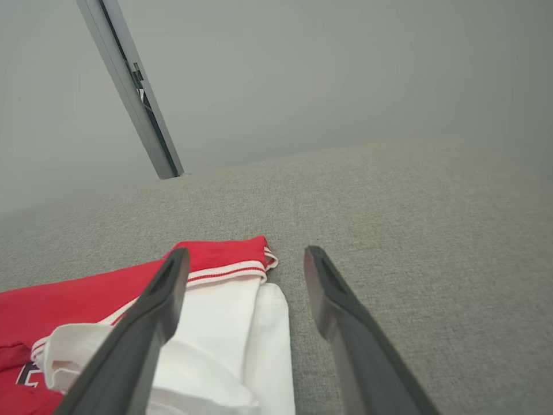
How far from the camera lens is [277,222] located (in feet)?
0.864

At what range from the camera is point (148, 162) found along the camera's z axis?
67.8cm

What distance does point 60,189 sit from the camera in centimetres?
71.1

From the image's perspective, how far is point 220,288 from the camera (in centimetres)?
17.7

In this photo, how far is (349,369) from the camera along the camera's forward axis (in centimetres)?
6.7

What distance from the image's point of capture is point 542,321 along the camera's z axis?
16.7 centimetres

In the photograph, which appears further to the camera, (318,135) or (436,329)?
(318,135)

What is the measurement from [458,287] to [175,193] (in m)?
0.300

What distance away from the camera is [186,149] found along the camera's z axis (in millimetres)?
672

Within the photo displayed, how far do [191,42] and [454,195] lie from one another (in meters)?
0.520

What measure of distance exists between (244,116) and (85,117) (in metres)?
0.359

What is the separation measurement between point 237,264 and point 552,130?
778 millimetres

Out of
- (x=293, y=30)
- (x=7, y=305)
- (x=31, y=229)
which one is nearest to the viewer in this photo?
(x=7, y=305)

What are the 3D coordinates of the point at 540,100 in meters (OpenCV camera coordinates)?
(0.514, -0.208, 0.609)

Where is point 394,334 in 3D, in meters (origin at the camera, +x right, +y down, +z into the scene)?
(0.068, 0.073, 0.166)

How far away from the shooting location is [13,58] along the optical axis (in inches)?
20.97

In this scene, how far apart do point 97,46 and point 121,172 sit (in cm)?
27.6

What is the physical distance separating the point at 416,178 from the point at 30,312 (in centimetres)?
36.5

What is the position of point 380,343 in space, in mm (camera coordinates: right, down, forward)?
(25, 33, 68)

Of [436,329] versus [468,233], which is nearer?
[436,329]

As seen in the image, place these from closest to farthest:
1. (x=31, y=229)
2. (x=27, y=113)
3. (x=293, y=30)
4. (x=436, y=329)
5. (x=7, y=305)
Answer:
(x=436, y=329), (x=7, y=305), (x=31, y=229), (x=293, y=30), (x=27, y=113)

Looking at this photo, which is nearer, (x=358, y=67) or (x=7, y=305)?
(x=7, y=305)

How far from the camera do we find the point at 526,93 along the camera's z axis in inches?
23.72
